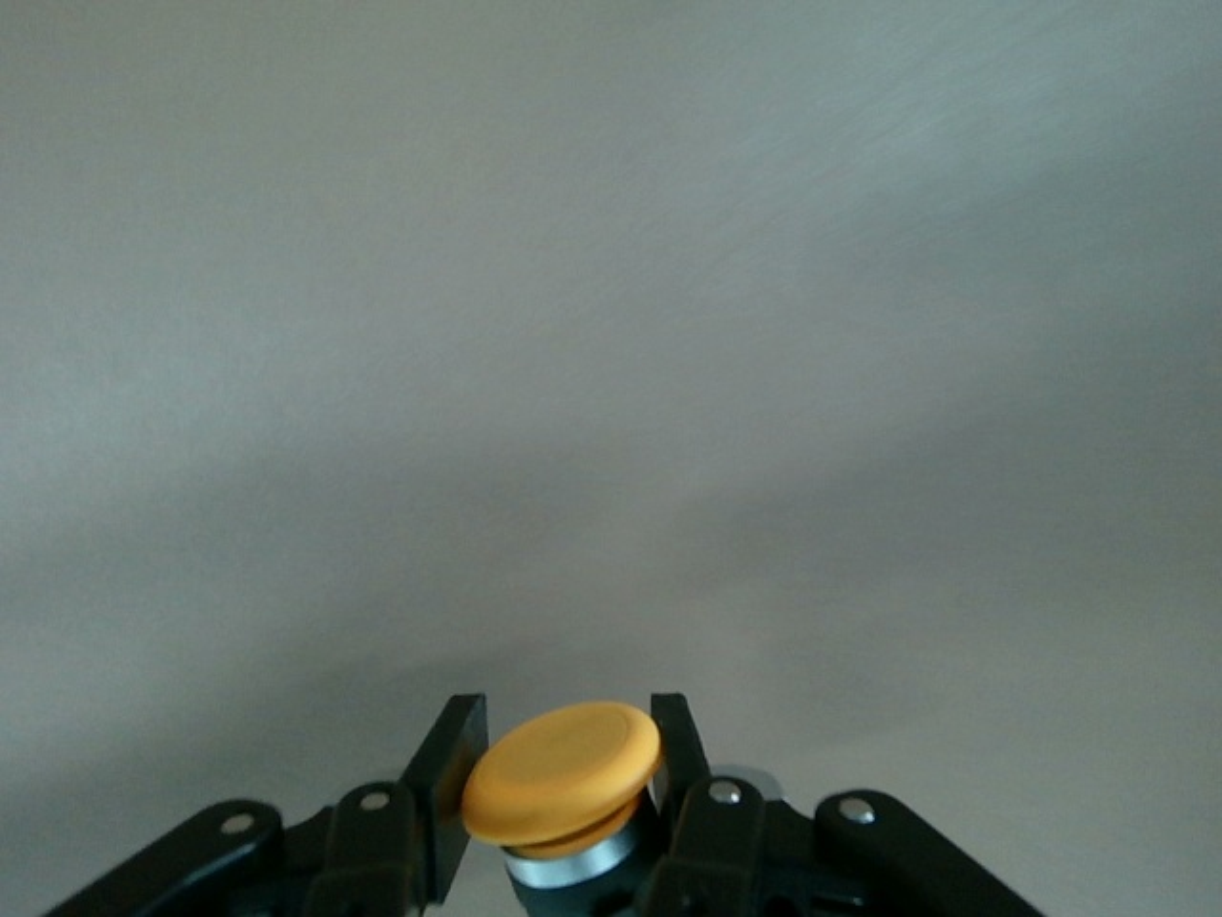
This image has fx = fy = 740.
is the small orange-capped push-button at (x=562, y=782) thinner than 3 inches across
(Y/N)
Y

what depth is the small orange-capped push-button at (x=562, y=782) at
around 0.130 meters

